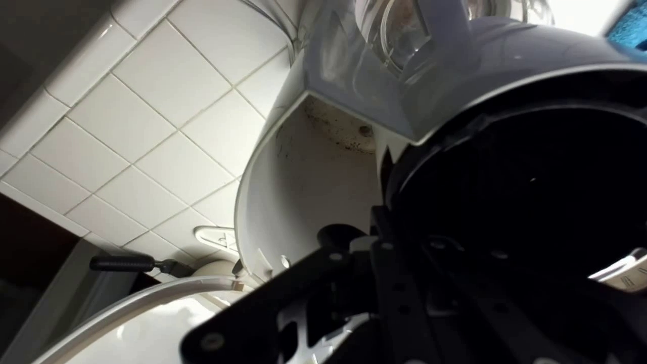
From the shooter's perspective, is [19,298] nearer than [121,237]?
No

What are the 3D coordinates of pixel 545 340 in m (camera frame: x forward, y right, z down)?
(0.076, 0.045, 0.032)

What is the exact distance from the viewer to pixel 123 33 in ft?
1.403

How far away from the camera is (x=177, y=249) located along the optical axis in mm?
709

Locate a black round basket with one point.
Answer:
(531, 156)

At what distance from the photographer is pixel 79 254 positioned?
79.61 inches

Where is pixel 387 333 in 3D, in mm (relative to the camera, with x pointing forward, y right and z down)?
(80, 13, 32)

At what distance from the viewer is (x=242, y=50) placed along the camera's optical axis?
1.426ft

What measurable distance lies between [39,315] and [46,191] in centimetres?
156.1

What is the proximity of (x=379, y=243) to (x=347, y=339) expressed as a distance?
0.151 ft

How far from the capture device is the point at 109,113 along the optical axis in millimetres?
503

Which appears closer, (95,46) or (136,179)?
(95,46)

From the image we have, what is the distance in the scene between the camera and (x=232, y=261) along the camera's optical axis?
0.720 metres

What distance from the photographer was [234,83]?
46.4 centimetres

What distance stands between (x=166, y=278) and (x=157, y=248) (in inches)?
3.94

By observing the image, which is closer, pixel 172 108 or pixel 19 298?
pixel 172 108

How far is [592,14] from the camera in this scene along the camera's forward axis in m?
0.393
